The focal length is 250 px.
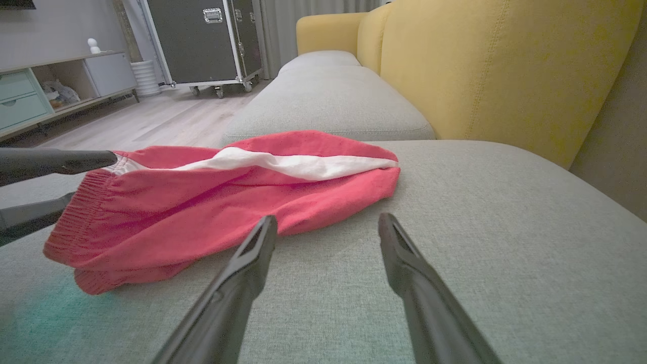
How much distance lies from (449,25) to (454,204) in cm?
56.8

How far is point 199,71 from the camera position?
7.772ft

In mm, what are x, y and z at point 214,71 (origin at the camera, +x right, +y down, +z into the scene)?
(-1049, -1259, 2363)

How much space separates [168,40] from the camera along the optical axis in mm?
2216

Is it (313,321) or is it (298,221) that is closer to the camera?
(313,321)

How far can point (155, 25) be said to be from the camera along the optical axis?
2.133 m

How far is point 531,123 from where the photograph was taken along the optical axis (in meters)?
0.520

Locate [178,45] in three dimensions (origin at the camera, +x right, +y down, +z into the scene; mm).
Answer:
(-1340, -1440, 2238)

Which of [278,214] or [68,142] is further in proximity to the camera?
[68,142]

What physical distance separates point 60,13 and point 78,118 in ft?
3.020

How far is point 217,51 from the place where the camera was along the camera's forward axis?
2275 mm

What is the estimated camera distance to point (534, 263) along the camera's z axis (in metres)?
0.199

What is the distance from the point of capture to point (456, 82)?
22.27 inches

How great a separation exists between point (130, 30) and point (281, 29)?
1666mm

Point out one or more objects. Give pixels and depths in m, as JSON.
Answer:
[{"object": "black wheeled case", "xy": [212, 40], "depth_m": 2.219}, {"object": "yellow backrest", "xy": [505, 65], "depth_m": 0.470}]

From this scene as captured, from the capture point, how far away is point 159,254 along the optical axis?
17.8 centimetres

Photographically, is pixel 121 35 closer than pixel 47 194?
No

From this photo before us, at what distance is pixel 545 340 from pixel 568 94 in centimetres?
57.5
